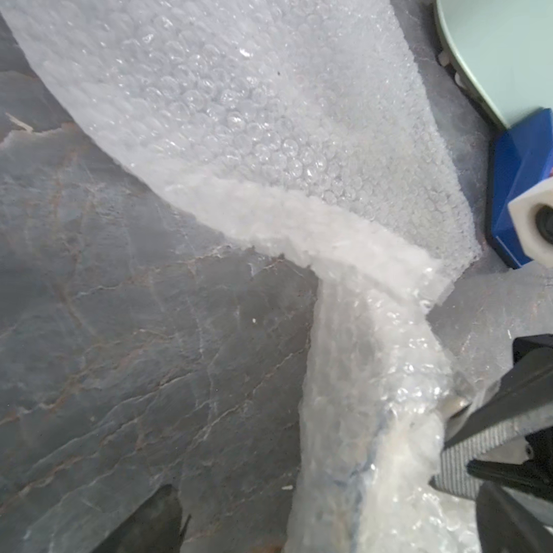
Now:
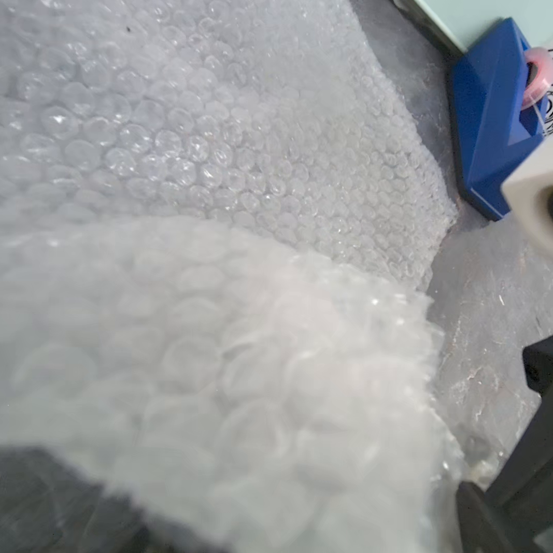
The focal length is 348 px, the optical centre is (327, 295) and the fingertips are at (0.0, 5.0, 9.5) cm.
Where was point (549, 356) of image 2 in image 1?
[530, 342]
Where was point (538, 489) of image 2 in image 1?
[503, 401]
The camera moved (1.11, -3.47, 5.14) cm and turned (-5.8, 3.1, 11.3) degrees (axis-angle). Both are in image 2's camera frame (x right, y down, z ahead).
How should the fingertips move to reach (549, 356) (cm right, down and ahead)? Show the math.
Match in image 1: (530, 342)
Lens distortion: small
Without the rotation = (530, 342) rotated by (5.8, -3.1, -11.3) degrees = (507, 268)
Disparity in y = 268 - 356 = -88 px
Pixels from centre = 268 - 295 = -27 px
Depth = (focal length * move down - pixels from centre * move ahead) / disparity = (348 * (-3.47) - (-27) * 5.14) / (-88) = (-1207.56 - (-138.78)) / (-88) = -1068.78 / (-88) = 12.1 cm
Right of the camera = (x - centre x) * depth / focal length = (549 - 327) * 12.1 / 348 = 7.7 cm
Down from the camera = (y - centre y) * depth / focal length = (356 - 295) * 12.1 / 348 = 2.1 cm
From the fingertips = (right, down, depth) - fingertips = (7.7, 2.1, 12.1) - (0.0, 5.0, 9.5) = (7.7, -2.9, 2.6) cm
Between the fingers? no
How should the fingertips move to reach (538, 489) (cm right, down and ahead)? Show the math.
Match in image 1: (503, 401)
Lens distortion: small
Without the rotation = (503, 401) rotated by (5.8, -3.1, -11.3) degrees = (490, 329)
Disparity in y = 329 - 489 = -160 px
Pixels from centre = 329 - 295 = 34 px
Depth = (focal length * move down - pixels from centre * move ahead) / disparity = (348 * (-3.47) - 34 * 5.14) / (-160) = (-1207.56 - 174.76) / (-160) = -1382.32 / (-160) = 8.6 cm
Right of the camera: about 5.2 cm
Down from the camera: about 4.5 cm
From the fingertips = (right, down, depth) - fingertips = (5.2, 4.5, 8.6) - (0.0, 5.0, 9.5) = (5.2, -0.5, -0.9) cm
Between the fingers? no
